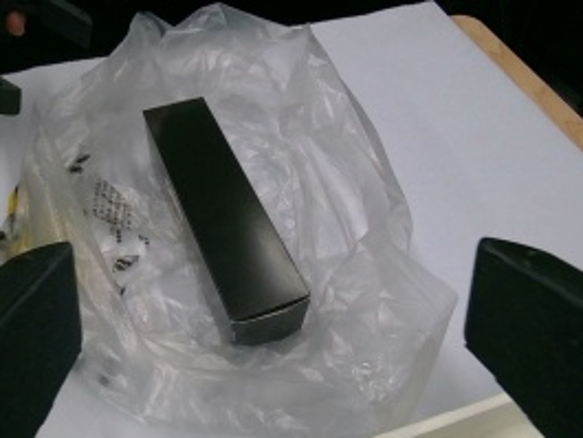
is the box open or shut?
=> it's shut
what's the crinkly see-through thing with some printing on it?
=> a clear plastic bag
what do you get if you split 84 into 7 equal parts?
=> each part would be 12.
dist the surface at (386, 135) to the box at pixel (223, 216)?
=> 211 mm
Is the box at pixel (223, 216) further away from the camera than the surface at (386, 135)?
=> no
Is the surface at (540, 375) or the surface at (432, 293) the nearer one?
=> the surface at (540, 375)
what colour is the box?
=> the box is black.
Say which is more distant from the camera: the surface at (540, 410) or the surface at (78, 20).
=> the surface at (78, 20)
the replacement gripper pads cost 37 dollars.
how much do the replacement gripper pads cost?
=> 37 dollars
